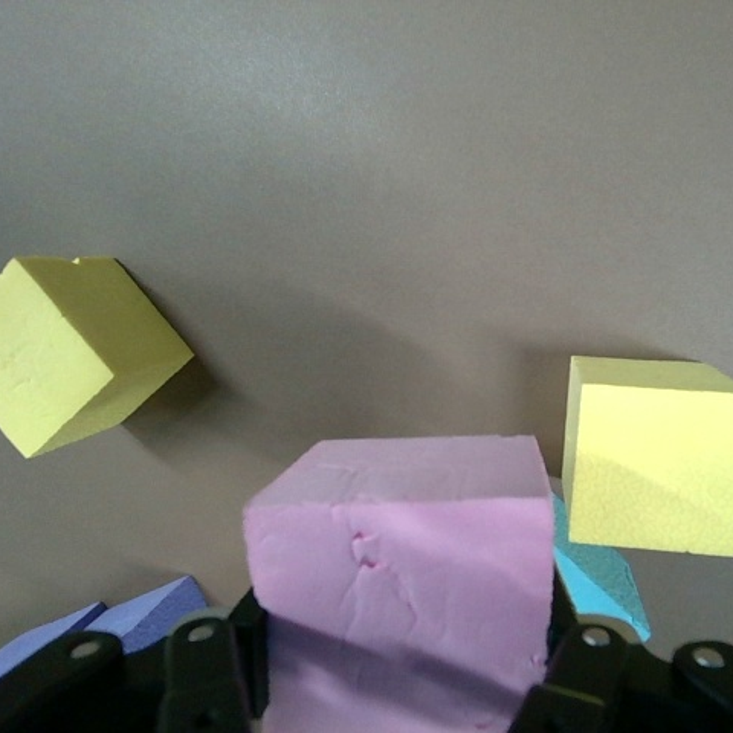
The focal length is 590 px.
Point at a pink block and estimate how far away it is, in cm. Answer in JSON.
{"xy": [403, 564], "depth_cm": 11.3}
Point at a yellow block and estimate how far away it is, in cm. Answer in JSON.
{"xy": [67, 347], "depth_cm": 23.6}
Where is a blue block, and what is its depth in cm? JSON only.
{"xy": [596, 573], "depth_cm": 23.3}
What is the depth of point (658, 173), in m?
0.249
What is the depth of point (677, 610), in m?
0.282
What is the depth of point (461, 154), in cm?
25.9
